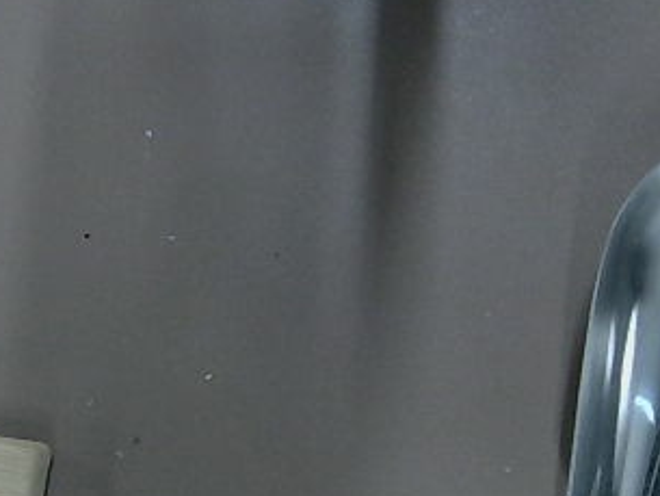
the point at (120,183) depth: 367 millimetres
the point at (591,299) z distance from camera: 353 millimetres
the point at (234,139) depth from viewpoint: 368 millimetres
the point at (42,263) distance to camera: 363 millimetres
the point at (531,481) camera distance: 343 millimetres
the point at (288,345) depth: 354 millimetres
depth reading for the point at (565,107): 364 millimetres
